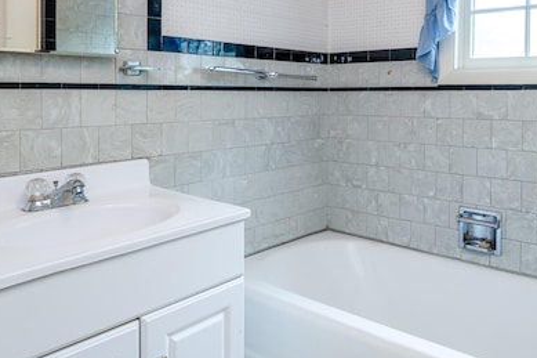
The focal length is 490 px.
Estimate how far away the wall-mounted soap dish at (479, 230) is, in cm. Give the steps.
Endpoints: (479, 209), (479, 252)
Actual span ≈ 20.2 cm
Span in pixels = 252 − 209 = 43 px
Distance from the camera = focal length × actual span / span in pixels = 490 × 20.2 / 43 = 230.2 cm
